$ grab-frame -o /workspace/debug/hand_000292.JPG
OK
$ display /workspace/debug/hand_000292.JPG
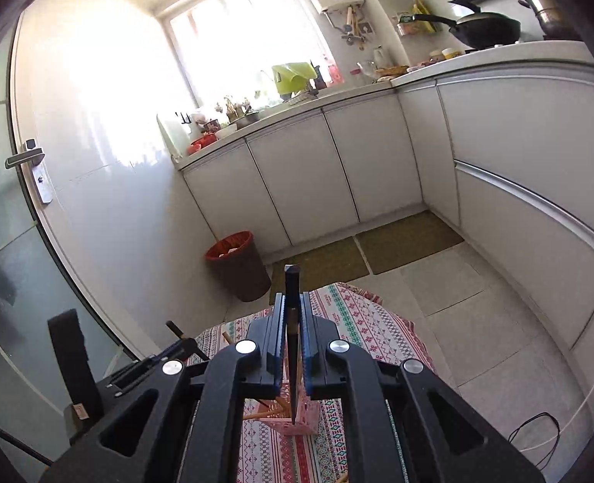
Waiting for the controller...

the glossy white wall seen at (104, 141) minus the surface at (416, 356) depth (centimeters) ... 22.4
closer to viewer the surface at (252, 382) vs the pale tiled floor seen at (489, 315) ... surface at (252, 382)
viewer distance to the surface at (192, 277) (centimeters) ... 99.6
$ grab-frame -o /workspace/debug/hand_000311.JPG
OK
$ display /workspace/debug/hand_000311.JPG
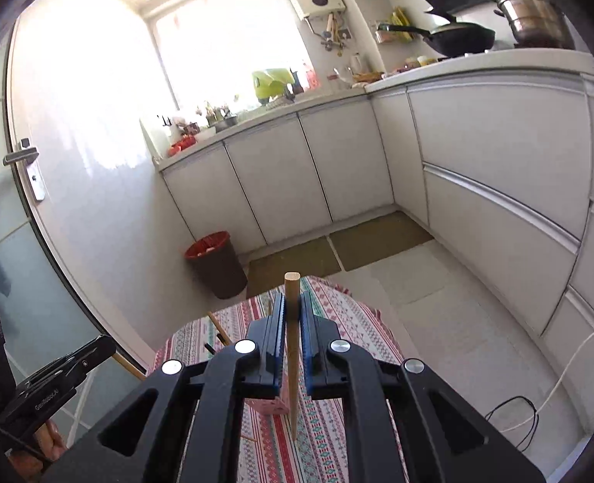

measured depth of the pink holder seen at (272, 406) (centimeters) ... 34.5
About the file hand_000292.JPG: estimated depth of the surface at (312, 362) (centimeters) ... 7.1
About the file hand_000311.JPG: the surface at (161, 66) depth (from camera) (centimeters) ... 128.6
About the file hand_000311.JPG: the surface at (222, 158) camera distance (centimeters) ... 113.5
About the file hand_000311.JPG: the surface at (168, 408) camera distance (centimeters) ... 4.5
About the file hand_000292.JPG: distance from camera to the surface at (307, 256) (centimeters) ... 135.1
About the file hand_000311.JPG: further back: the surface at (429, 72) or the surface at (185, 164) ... surface at (185, 164)
